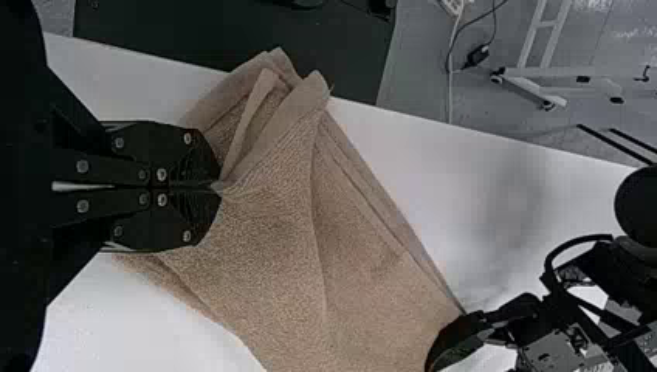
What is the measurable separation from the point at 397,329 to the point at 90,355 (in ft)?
0.856

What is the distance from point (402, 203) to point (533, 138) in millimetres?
1703

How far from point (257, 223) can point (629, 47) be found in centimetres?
256.2

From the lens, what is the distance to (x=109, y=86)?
0.193m

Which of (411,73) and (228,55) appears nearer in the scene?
(228,55)

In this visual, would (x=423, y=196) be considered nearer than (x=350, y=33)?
Yes

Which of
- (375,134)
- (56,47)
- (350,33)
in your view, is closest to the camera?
(56,47)

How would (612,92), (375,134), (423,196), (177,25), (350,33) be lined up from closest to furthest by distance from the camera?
(375,134) → (423,196) → (177,25) → (350,33) → (612,92)

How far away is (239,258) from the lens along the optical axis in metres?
0.237

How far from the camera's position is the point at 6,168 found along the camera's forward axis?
0.081m

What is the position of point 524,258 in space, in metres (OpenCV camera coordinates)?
(0.256, 0.099, 0.448)

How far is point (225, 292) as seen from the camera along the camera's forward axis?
0.240 m

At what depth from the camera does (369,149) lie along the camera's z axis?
0.288 m

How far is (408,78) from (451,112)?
27.4 cm

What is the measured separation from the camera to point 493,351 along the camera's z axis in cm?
47.7

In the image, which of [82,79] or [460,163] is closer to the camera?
[82,79]

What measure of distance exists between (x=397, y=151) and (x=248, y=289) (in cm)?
17.0

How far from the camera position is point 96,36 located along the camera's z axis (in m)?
0.531

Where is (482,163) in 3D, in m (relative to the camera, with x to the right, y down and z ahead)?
(0.160, -0.023, 0.361)

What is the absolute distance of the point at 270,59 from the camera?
223 millimetres

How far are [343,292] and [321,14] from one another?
0.602 meters

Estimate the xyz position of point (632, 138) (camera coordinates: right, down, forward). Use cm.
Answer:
(181.1, -27.7, 201.8)

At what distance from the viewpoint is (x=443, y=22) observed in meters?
1.254
